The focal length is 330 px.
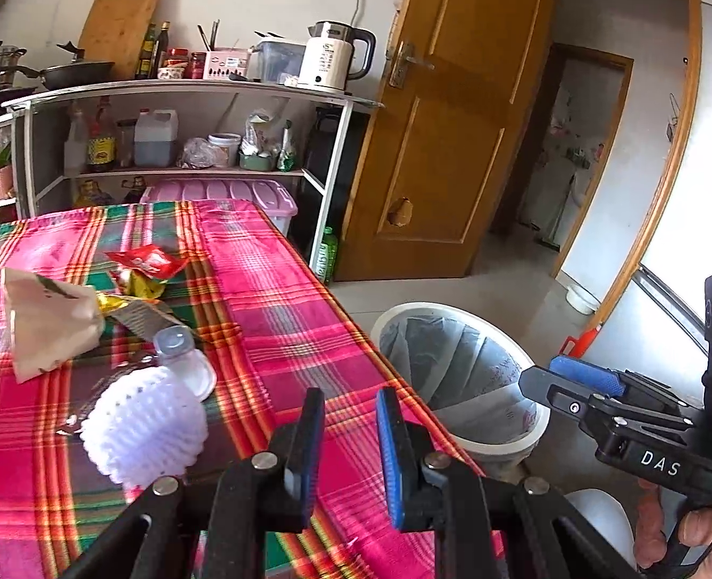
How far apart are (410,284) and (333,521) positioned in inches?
55.36

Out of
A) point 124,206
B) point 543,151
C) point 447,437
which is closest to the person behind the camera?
point 447,437

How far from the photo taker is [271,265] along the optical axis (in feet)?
1.161

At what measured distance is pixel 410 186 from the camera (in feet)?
4.090

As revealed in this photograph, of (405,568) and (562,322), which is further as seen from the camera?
(562,322)

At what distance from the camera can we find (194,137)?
1101 millimetres

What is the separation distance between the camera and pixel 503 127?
4.114 feet

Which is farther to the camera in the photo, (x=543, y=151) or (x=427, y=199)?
(x=543, y=151)

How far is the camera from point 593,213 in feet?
6.299

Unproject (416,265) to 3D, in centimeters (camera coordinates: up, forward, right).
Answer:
(11.2, 150.6, 27.8)

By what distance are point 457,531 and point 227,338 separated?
9.18 inches

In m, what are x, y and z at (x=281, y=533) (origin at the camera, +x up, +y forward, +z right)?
(-0.126, 0.133, -0.038)

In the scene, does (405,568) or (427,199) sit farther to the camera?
(427,199)

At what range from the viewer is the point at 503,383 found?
42.8cm

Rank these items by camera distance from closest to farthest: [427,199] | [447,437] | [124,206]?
[447,437] < [124,206] < [427,199]

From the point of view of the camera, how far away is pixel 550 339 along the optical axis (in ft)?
4.776

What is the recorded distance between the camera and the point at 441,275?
1.627 m

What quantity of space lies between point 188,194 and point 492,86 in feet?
4.118

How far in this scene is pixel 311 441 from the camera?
0.279 feet

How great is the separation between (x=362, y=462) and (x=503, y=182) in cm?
162.2

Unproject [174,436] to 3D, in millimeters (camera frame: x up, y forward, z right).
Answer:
(-74, 138, -93)

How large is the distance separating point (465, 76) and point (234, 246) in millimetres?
1169

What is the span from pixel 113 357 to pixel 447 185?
1357 millimetres
